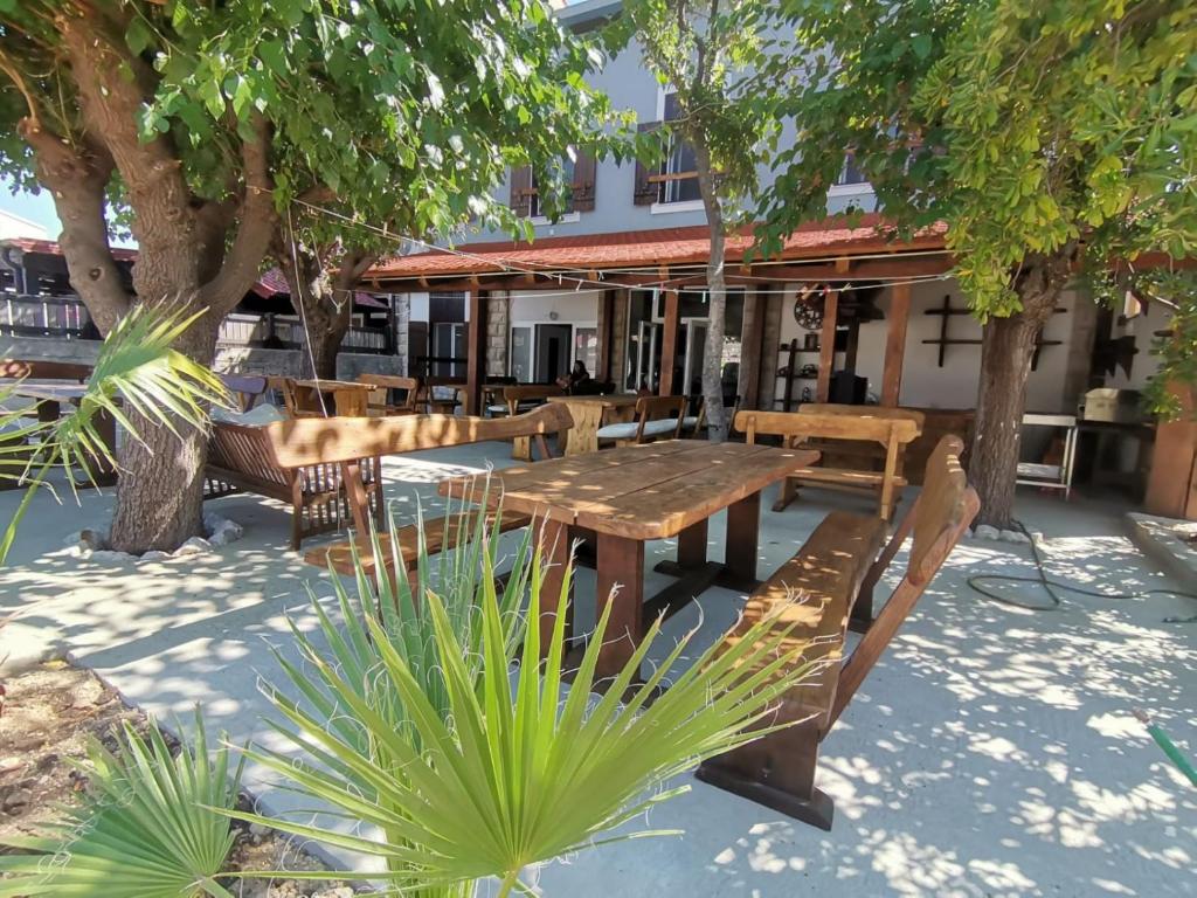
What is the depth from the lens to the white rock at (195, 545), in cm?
391.2
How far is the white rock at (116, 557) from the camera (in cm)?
369.5
